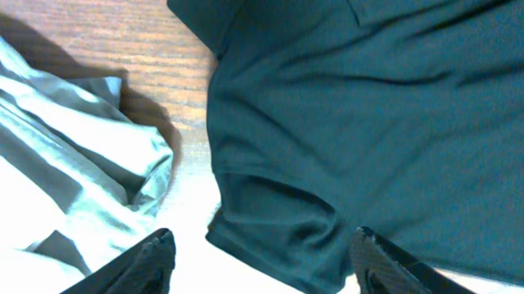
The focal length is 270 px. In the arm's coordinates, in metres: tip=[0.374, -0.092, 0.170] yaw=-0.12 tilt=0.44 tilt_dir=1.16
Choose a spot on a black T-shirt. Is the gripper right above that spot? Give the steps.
Black T-shirt: at (366, 101)
Going straight down, the gripper lands at: (239, 174)
Gap right in the image: about 0.134 m
Gap up in the image: about 0.078 m
Image right, in the arm's axes = (cos(yaw), sin(yaw)) = (cos(-0.12), sin(-0.12)) = (0.993, -0.120)
Image up, in the arm's axes = (-sin(yaw), cos(yaw)) = (0.120, 0.993)
Move = gap right * image right + gap up * image up = 0.134 * (0.993, -0.120) + 0.078 * (0.120, 0.993) = (0.142, 0.061) m
Target = tip + move = (0.374, -0.092) + (0.142, 0.061) = (0.516, -0.031) m
Length of the move = sqrt(0.142^2 + 0.061^2) = 0.155 m
Lined up (within 0.02 m)? 0.155 >= 0.02, so no
